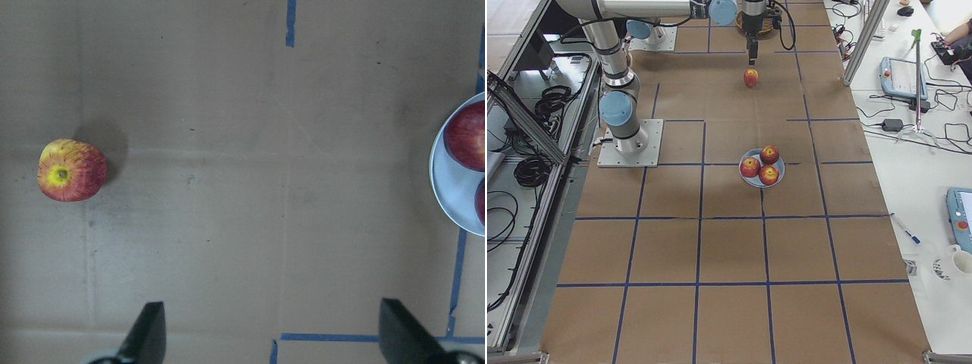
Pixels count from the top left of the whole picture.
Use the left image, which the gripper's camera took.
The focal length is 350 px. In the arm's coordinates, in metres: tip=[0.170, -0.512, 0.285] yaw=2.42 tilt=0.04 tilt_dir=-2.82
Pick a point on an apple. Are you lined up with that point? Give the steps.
Apple: at (72, 170)
Spot straight below the gripper: (251, 212)
Error right in the image ≈ -0.191 m
Error up in the image ≈ 0.060 m
Image right, in the arm's axes = (cos(yaw), sin(yaw)) = (cos(2.42), sin(2.42)) = (-0.751, 0.661)
Image up, in the arm's axes = (-sin(yaw), cos(yaw)) = (-0.661, -0.751)
Move = error right × image right + error up × image up = -0.191 × (-0.751, 0.661) + 0.060 × (-0.661, -0.751) = (0.104, -0.171) m
New position = tip + move = (0.170, -0.512) + (0.104, -0.171) = (0.274, -0.683) m
Distance to move = √(0.104² + (-0.171)²) = 0.200 m
Lined up (within 0.02 m)? 0.200 ≥ 0.02, so no
